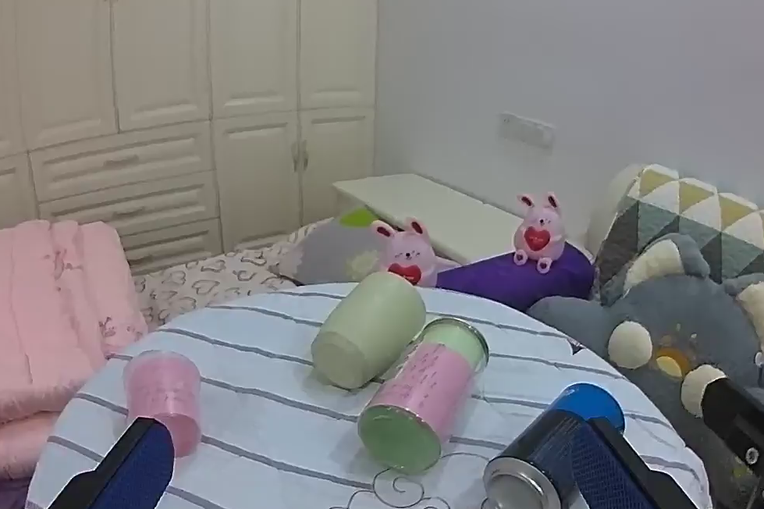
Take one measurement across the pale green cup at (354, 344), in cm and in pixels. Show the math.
Physical size ~ 12.2 cm
Opposite edges: (322, 378), (412, 286)
Size in the image = sqrt((412 - 322)**2 + (378 - 286)**2) = 129 px
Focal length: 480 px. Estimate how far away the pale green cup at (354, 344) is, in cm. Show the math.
Depth = focal length * physical size / size in the image = 480 * 12.2 / 129 = 45.4 cm
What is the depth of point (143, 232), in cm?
186.5
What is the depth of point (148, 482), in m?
0.094
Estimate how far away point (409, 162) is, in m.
2.064
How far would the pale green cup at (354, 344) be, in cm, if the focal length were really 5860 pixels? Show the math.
Depth = focal length * physical size / size in the image = 5860 * 12.2 / 129 = 554.2 cm
